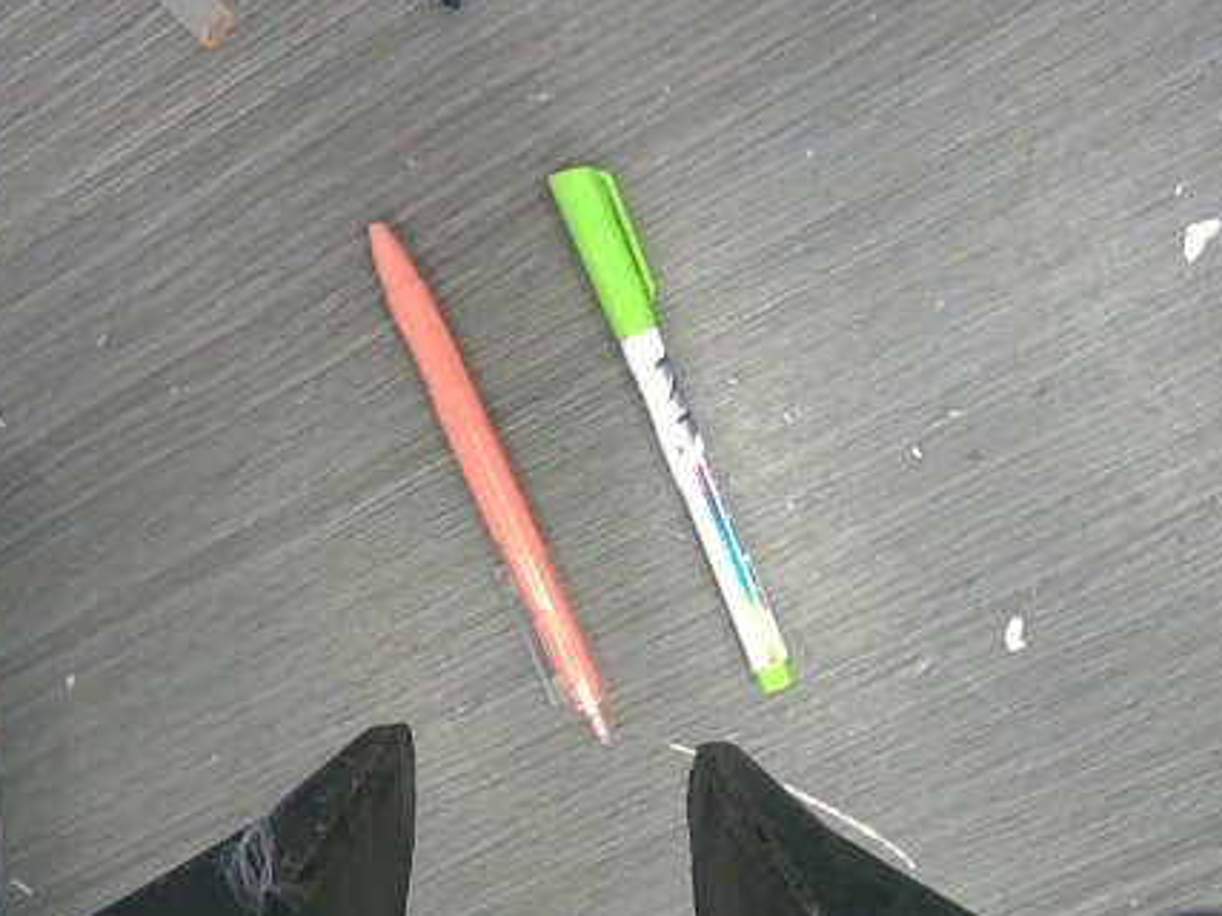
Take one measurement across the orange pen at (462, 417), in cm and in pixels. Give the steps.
True size ~ 14.4 cm
Opposite edges: (379, 225), (602, 739)
Apparent size = sqrt((602 - 379)**2 + (739 - 225)**2) = 560 px
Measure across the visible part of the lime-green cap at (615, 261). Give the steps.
True size ~ 4.0 cm
Opposite edges: (576, 170), (646, 330)
Apparent size = sqrt((646 - 576)**2 + (330 - 170)**2) = 175 px
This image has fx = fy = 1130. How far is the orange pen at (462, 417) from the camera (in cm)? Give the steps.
Distance from the camera = focal length * true size / apparent size = 1130 * 14.4 / 560 = 29.1 cm
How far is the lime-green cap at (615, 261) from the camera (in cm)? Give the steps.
Distance from the camera = focal length * true size / apparent size = 1130 * 4.0 / 175 = 25.8 cm
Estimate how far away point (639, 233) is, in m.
0.275
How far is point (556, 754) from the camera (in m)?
0.313
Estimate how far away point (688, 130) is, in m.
0.268
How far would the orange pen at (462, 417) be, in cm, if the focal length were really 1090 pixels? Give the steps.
Distance from the camera = focal length * true size / apparent size = 1090 * 14.4 / 560 = 28.0 cm
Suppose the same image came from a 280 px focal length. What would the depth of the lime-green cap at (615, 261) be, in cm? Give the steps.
Distance from the camera = focal length * true size / apparent size = 280 * 4.0 / 175 = 6.4 cm
